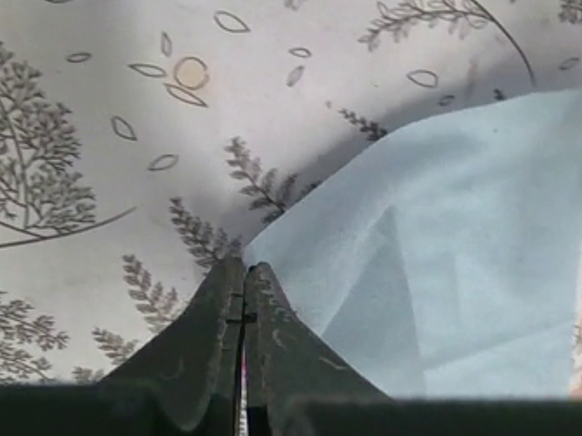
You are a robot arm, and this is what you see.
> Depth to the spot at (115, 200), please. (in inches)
around 6.0 in
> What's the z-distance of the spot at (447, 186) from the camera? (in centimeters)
around 18.1 cm
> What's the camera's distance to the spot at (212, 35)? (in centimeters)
around 14.6 cm
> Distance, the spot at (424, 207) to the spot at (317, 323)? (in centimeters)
around 4.2 cm
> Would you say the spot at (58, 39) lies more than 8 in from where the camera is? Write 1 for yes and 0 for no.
0
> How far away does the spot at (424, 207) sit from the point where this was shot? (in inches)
around 7.2 in
